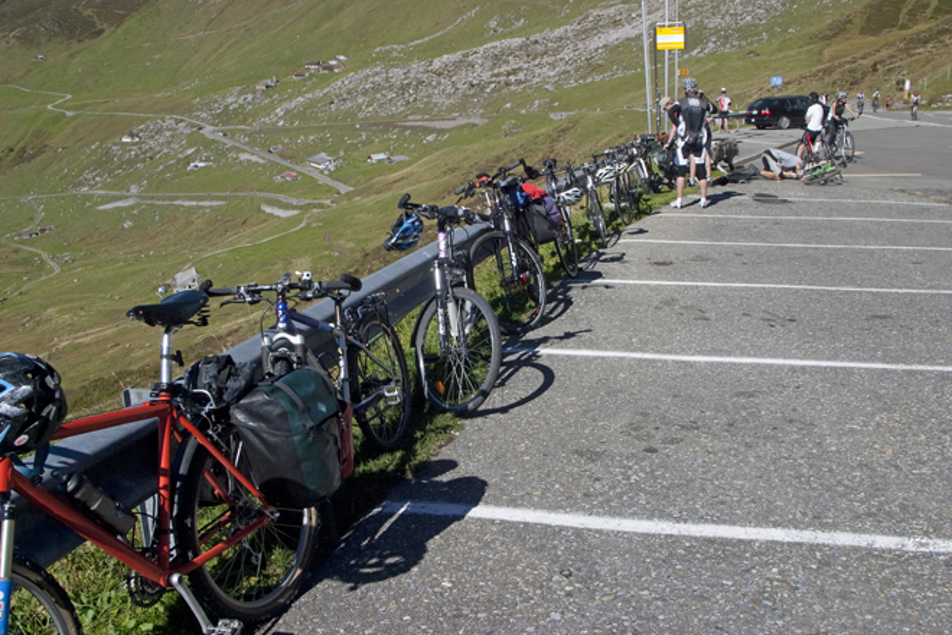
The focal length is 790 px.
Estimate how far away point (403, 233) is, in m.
6.039
